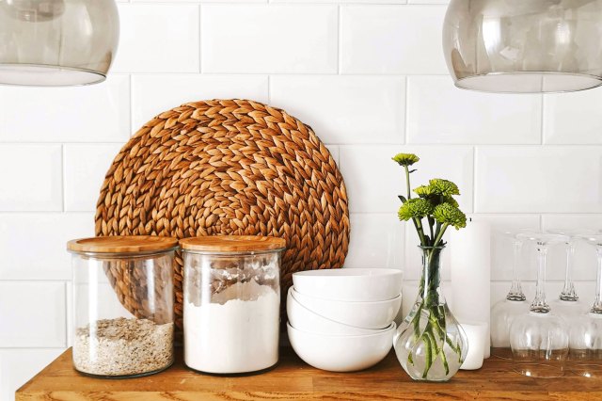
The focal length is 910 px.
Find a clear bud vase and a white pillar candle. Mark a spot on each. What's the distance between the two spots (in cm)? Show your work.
Clear bud vase: pixel (431, 328), depth ≈ 114.3 cm
White pillar candle: pixel (471, 273), depth ≈ 125.8 cm
Gap in the image plane ≈ 9.4 cm
Depth gap = 125.8 - 114.3 = 11.5 cm
Straight-line distance = √(gap in the image plane² + depth gap²) = √(9.4² + 11.5²) = 14.9 cm
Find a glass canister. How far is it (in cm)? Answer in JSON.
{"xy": [123, 305], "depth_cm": 118.8}
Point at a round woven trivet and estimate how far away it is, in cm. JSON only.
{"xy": [227, 186], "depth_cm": 129.6}
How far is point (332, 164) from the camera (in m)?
1.301
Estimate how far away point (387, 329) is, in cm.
118.7
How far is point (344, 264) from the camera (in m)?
1.328
